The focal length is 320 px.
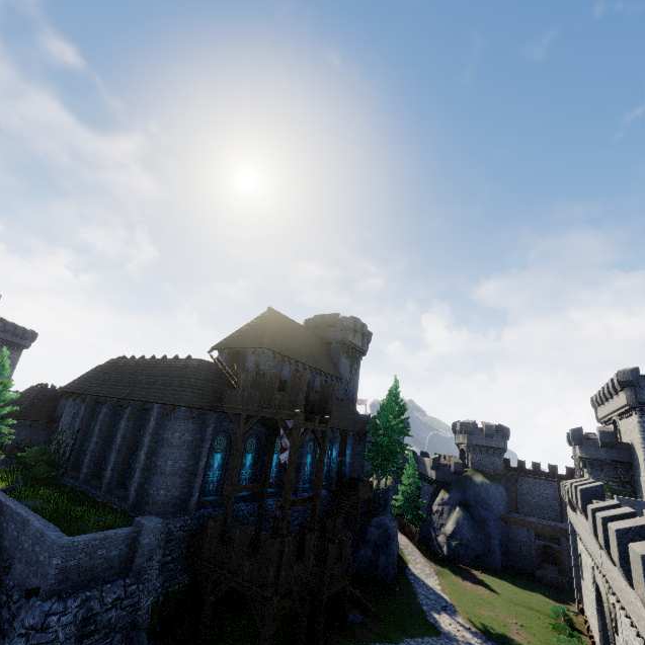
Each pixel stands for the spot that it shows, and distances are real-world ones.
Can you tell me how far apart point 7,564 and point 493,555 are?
47186 millimetres

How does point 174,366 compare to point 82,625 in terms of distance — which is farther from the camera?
point 174,366

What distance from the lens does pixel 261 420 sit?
20.1 metres

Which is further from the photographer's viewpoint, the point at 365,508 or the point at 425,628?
the point at 365,508

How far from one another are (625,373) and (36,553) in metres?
49.3

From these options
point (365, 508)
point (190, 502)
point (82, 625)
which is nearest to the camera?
point (82, 625)

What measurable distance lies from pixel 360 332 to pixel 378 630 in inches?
1222

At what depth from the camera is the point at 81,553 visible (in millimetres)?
13709

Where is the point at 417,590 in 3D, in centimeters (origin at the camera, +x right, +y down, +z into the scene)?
(919, 2615, 3122)

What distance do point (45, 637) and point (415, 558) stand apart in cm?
3718

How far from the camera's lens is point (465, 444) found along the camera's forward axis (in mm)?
50679

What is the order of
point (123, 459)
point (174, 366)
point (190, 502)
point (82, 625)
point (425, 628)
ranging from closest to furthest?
1. point (82, 625)
2. point (190, 502)
3. point (123, 459)
4. point (174, 366)
5. point (425, 628)

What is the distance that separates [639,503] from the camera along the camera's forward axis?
3118cm

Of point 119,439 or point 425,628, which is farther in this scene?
point 425,628

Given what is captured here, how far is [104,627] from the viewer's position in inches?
533

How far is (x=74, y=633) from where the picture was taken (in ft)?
40.6

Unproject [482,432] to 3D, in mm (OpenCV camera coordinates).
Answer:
(24636, 17270, 49878)

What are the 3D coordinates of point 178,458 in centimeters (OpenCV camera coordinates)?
(-833, 793, 1867)

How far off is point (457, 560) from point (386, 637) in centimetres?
2364

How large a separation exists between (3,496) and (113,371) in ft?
32.9

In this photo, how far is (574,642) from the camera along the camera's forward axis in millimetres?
23886

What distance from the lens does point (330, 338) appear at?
43.7 metres

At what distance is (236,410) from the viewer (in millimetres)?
19391
